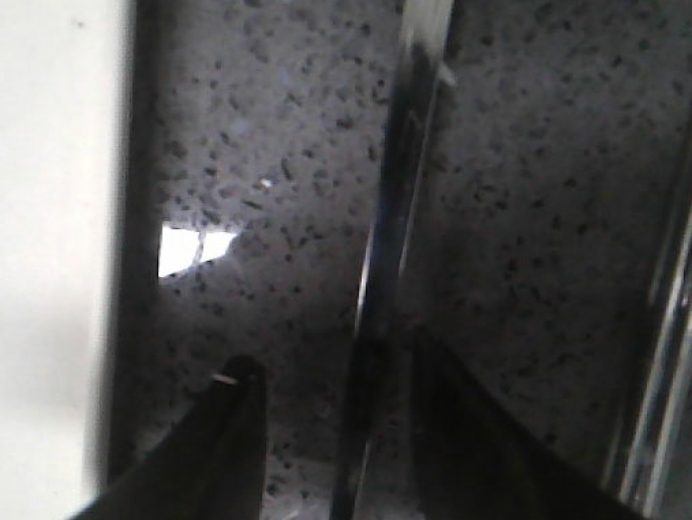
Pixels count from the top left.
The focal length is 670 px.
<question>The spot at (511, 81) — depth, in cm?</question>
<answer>12.0 cm</answer>
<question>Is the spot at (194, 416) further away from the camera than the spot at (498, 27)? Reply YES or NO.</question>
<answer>NO</answer>
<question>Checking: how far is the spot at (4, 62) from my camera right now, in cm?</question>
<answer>11.8 cm</answer>
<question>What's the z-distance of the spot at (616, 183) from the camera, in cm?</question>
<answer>12.4 cm</answer>
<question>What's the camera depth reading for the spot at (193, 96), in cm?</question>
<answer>12.0 cm</answer>
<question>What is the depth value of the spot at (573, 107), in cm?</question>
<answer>12.1 cm</answer>
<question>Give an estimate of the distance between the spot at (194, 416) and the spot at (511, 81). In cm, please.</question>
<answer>7.8 cm</answer>
